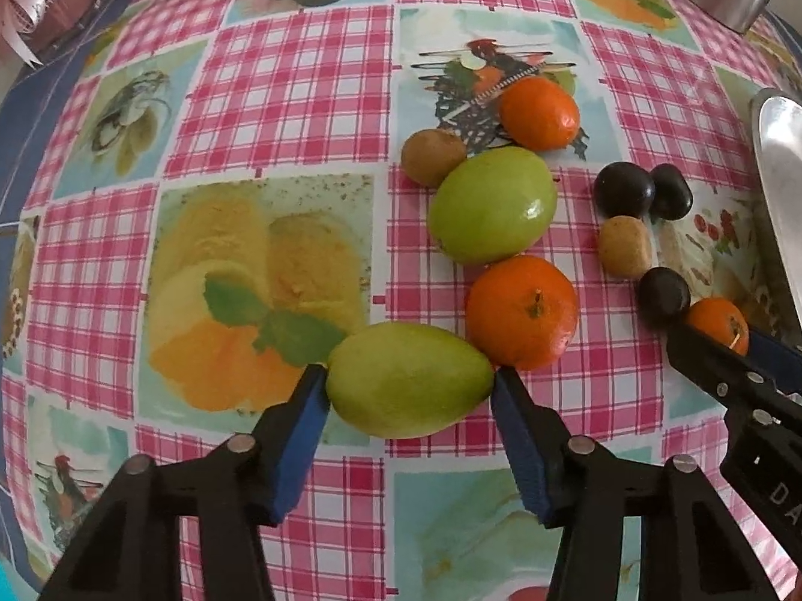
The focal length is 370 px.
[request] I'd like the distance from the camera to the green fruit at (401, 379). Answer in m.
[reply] I'd estimate 0.102 m.
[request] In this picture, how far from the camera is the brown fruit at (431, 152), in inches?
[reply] It's roughly 5.4 in from the lens.
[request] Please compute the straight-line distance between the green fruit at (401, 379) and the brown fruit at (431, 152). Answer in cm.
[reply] They're about 8.5 cm apart.
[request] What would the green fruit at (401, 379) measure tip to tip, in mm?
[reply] About 50 mm.
